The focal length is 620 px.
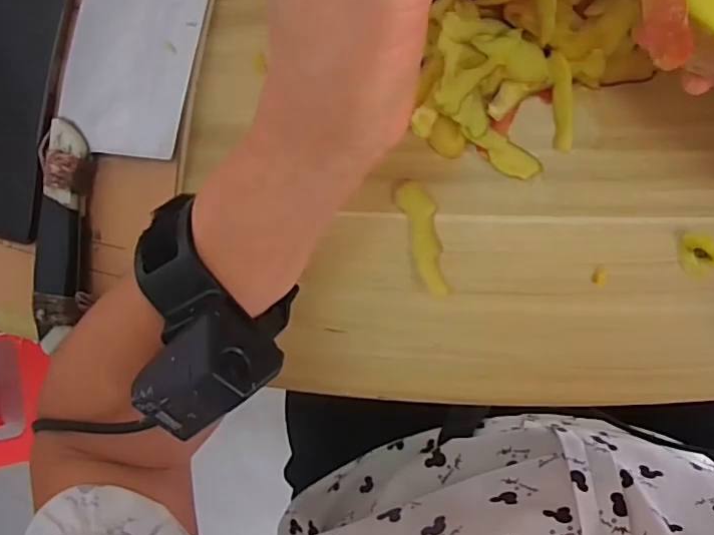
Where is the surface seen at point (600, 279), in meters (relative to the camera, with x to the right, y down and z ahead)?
(0.111, 0.008, 0.271)

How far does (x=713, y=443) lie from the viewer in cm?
42.5

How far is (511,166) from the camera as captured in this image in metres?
0.275

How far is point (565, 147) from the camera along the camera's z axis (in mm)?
270

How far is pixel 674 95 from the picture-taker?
0.259 metres

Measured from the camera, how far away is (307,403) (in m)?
0.554

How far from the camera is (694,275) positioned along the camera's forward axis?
25.8cm

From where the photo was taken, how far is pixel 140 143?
1.020ft

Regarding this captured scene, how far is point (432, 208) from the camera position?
28.7 centimetres

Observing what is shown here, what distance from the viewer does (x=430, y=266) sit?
0.950ft

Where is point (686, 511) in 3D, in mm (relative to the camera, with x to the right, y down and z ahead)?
(158, 136, 271)
